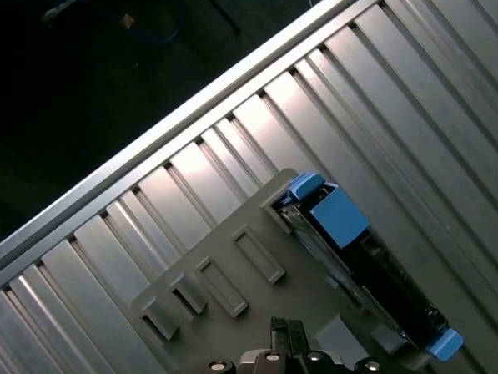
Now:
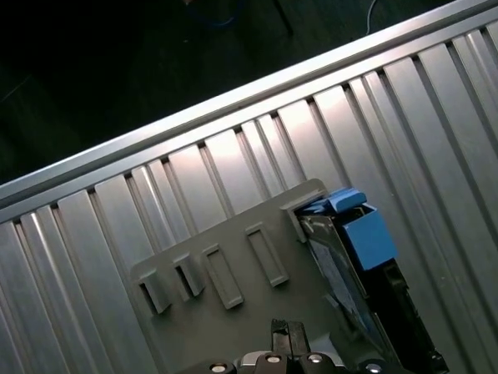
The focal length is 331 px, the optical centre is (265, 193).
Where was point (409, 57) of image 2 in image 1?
[347, 25]
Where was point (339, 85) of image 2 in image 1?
[286, 71]
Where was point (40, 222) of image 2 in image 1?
[30, 283]
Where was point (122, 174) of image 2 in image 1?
[98, 214]
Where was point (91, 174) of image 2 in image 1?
[67, 222]
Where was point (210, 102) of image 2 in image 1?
[165, 121]
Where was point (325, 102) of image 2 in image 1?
[277, 91]
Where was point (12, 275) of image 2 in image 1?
[16, 341]
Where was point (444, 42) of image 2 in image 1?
[376, 3]
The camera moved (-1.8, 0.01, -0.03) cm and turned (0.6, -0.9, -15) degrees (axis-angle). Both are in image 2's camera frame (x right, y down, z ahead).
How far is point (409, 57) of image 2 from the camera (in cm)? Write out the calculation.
Same point in image 1: (347, 25)
Lens distortion: small
Corrected for the turn = (347, 25) rotated by (-0.6, 0.9, 15) degrees = (392, 56)
Parallax in x = 392 - 409 = -17 px
Pixels from centre = 392 - 265 = 127 px
Depth = (focal length * move right - pixels from centre * move ahead) / parallax = (331 * (-1.8) - 127 * (-0.03)) / (-17) = (-595.8 - (-3.81)) / (-17) = -591.99 / (-17) = 34.8 cm
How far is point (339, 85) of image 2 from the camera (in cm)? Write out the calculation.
Same point in image 1: (286, 71)
Lens distortion: small
Corrected for the turn = (286, 71) rotated by (-0.6, 0.9, 15) degrees = (321, 85)
Parallax in x = 321 - 339 = -18 px
Pixels from centre = 321 - 265 = 56 px
Depth = (focal length * move right - pixels from centre * move ahead) / parallax = (331 * (-1.8) - 56 * (-0.03)) / (-18) = (-595.8 - (-1.68)) / (-18) = -594.12 / (-18) = 33.0 cm
